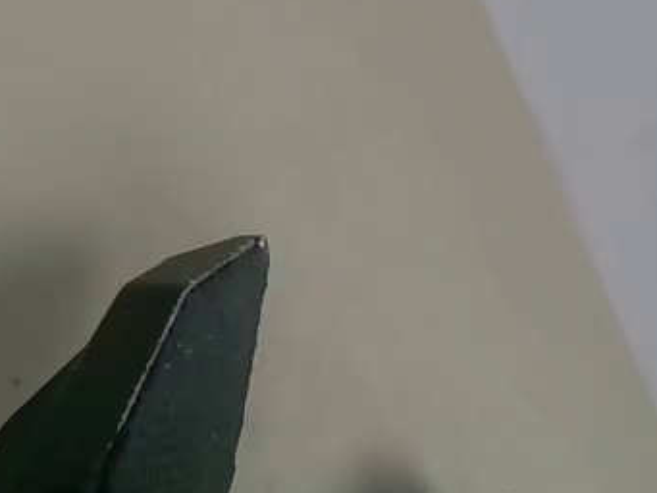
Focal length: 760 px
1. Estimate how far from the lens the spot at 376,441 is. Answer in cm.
It's roughly 18.4 centimetres from the lens.
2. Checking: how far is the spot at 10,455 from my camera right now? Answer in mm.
It's about 64 millimetres away.
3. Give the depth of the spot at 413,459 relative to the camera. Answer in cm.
Estimated at 19.7 centimetres.
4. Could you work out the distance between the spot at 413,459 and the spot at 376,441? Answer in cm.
It's about 1.8 centimetres.
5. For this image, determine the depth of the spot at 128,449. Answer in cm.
6.4 centimetres, roughly.
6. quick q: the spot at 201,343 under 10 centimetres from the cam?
Yes.
